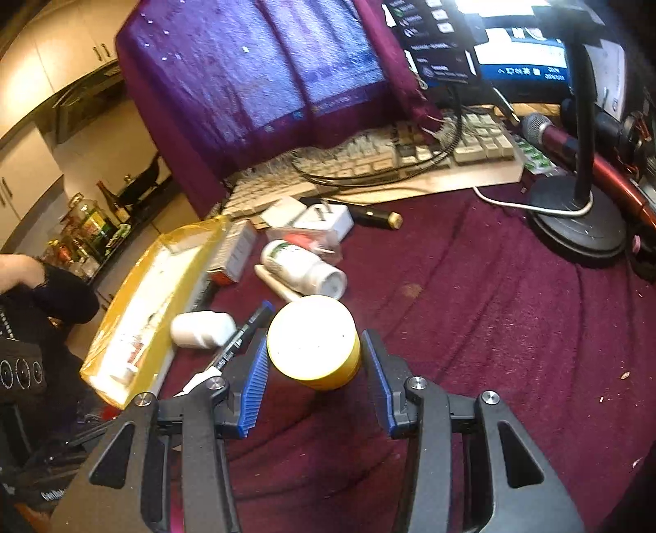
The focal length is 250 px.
**Depth order question: does the surface at (374, 392) come after the maroon cloth at (472, 312) going away from the camera?
a) No
b) Yes**
a

**Where along the depth axis is the surface at (519, 243), counting from the camera?
a) 143mm
b) 74mm
c) 38mm**
a

**How far does the camera sit from the surface at (430, 403)?
a) 120mm
b) 63mm**
b

**110mm — is the surface at (389, 176) closer than that to the camera?
a) No
b) Yes**
a

**What's the as-the-crow-flies distance from the surface at (374, 392) to the maroon cloth at (472, 312)?
a) 91mm
b) 163mm
c) 50mm
d) 28mm**
a

**What distance separates the surface at (209, 333) from the camera?
a) 189mm
b) 523mm
c) 314mm**
a

**Say how far the surface at (209, 333) is from the surface at (467, 331).
a) 344mm
b) 102mm
c) 187mm**
c

